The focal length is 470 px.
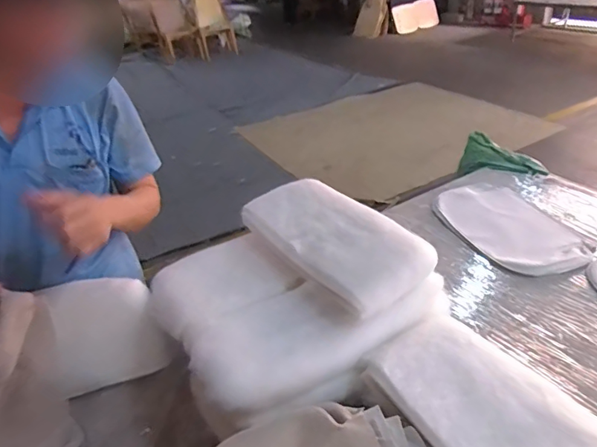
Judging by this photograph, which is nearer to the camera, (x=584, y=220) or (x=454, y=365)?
(x=454, y=365)

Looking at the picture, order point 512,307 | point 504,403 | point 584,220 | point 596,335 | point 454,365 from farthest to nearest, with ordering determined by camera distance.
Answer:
point 584,220
point 512,307
point 596,335
point 454,365
point 504,403

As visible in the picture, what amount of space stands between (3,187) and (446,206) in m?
1.08

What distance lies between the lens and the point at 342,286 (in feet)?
2.69

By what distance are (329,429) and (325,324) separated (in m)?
0.22

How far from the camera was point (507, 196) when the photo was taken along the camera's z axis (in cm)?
137.8

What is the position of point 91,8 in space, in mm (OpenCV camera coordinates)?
(-456, -478, 1111)

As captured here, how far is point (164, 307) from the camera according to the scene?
2.978 ft

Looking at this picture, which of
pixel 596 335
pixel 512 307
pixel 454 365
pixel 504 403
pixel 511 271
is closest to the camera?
pixel 504 403

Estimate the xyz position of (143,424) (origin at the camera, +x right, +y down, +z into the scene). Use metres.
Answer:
(-0.283, 0.374, 0.877)

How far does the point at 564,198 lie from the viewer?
1330mm

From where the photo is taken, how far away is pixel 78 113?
0.92 metres

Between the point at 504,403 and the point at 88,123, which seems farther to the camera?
the point at 88,123

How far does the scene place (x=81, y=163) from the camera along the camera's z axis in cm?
94.6

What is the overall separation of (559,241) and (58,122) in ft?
3.78

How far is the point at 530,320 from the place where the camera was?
0.94m

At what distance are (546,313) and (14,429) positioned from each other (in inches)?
40.15

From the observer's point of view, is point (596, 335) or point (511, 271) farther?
point (511, 271)

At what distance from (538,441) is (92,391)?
0.81m

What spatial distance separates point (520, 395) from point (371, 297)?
0.28 meters

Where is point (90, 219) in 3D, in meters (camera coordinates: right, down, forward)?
(-0.324, -0.004, 0.770)

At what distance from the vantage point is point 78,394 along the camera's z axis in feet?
3.08

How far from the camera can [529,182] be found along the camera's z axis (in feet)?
4.71
